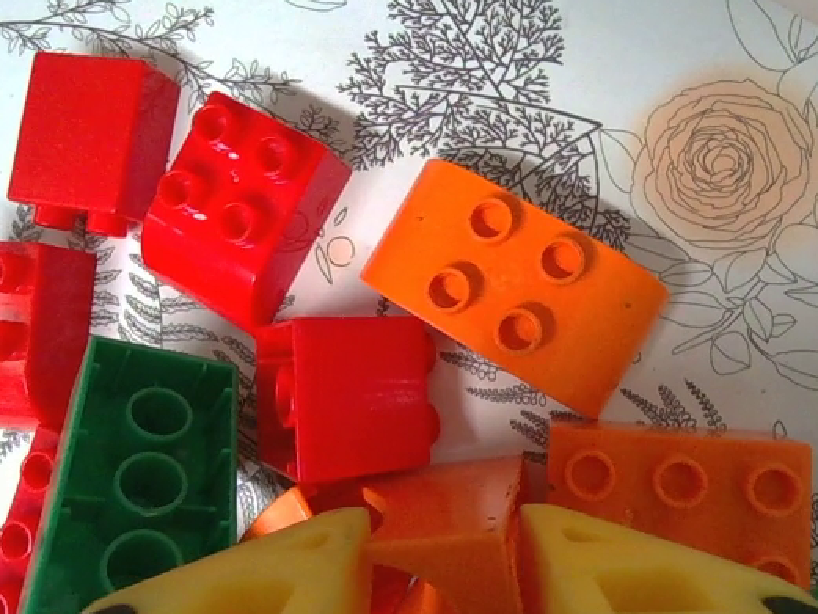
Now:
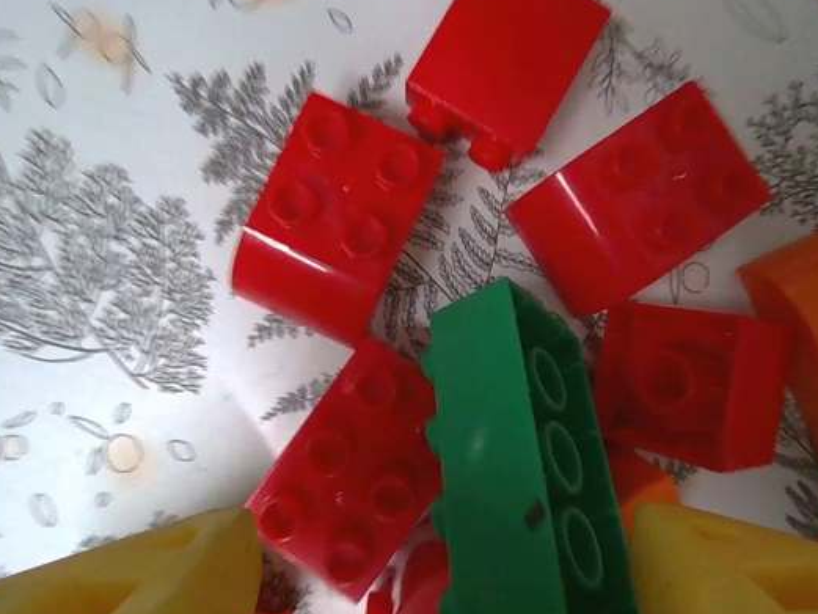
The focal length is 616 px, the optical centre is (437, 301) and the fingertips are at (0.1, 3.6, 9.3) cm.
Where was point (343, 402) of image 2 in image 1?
[19, 489]
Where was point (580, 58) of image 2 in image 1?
[131, 114]
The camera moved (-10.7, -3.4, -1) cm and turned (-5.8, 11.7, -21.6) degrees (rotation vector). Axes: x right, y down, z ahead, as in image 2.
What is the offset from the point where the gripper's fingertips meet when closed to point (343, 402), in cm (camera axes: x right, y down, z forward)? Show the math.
Match in image 1: (19, 489)
Lens distortion: small
Without the rotation = (19, 489) rotated by (5.8, -11.7, 21.6) degrees = (-226, 232)
Shift in x = -226 - 343 = -569 px
Pixels from centre = -226 - 437 = -663 px
Depth = (focal length * move right - pixels from centre * move ahead) / shift = (616 * (-10.7) - (-663) * (-1)) / (-569) = (-6591.2 - 663) / (-569) = -7254.2 / (-569) = 12.7 cm
Right of the camera = (x - centre x) * depth / focal length = (343 - 437) * 12.7 / 616 = -1.9 cm
Down from the camera = (y - centre y) * depth / focal length = (402 - 301) * 12.7 / 616 = 2.1 cm
Offset = (right, down, depth) - fingertips = (-1.9, 2.1, 12.7) - (0.1, 3.6, 9.3) = (-2.0, -1.5, 3.4) cm
Would closing now pinch that exact spot? no
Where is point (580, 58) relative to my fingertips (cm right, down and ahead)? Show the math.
Match in image 1: (131, 114)
Lens distortion: small
Without the rotation = (131, 114) rotated by (5.8, -11.7, 21.6) degrees = (62, -129)
Shift in x = 62 - 580 = -518 px
Pixels from centre = 62 - 437 = -375 px
Depth = (focal length * move right - pixels from centre * move ahead) / shift = (616 * (-10.7) - (-375) * (-1)) / (-518) = (-6591.2 - 375) / (-518) = -6966.2 / (-518) = 13.4 cm
Right of the camera = (x - centre x) * depth / focal length = (580 - 437) * 13.4 / 616 = 3.1 cm
Down from the camera = (y - centre y) * depth / focal length = (58 - 301) * 13.4 / 616 = -5.3 cm
Offset = (right, down, depth) - fingertips = (3.1, -5.3, 13.4) - (0.1, 3.6, 9.3) = (3.0, -8.9, 4.1) cm
Would closing now pinch that exact spot? no
